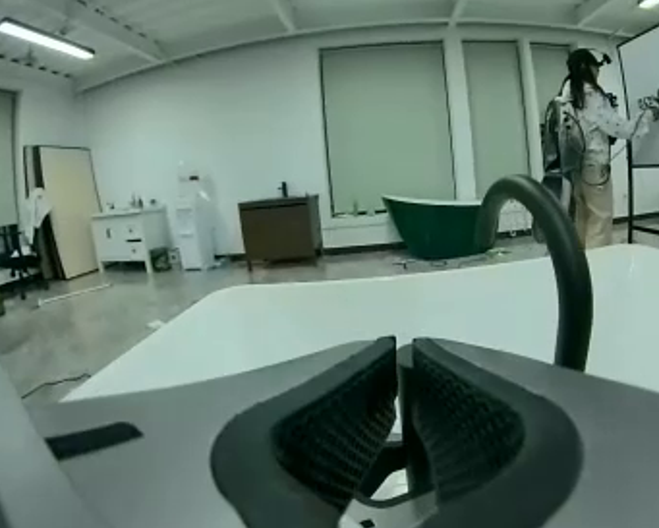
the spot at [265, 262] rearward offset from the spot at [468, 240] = 105 centimetres
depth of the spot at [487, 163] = 316 centimetres
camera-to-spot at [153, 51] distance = 342 centimetres
